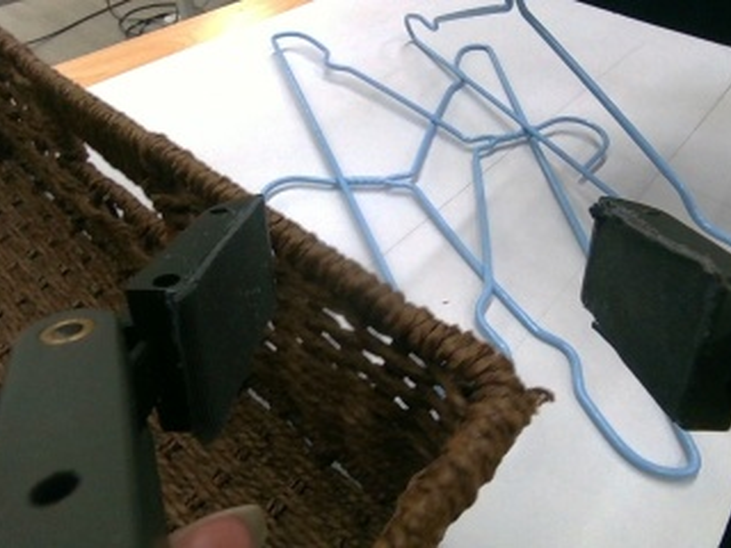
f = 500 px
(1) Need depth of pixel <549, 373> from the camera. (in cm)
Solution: 23.3 cm
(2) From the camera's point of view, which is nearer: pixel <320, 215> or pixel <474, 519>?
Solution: pixel <474, 519>
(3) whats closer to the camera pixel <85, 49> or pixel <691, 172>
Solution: pixel <691, 172>
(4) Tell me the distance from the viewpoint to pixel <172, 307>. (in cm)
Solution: 7.4 cm
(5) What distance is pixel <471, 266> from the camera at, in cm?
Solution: 27.7 cm
